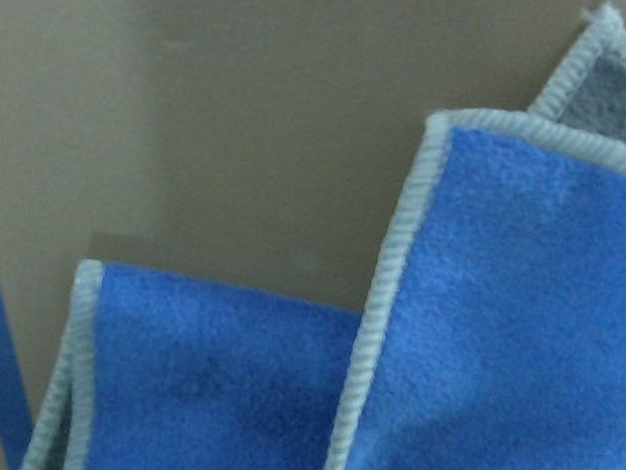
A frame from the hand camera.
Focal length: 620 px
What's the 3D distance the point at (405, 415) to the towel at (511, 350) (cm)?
3.0
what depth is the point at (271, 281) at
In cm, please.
15.9
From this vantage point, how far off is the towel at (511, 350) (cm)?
15.3
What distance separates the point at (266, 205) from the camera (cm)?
15.3
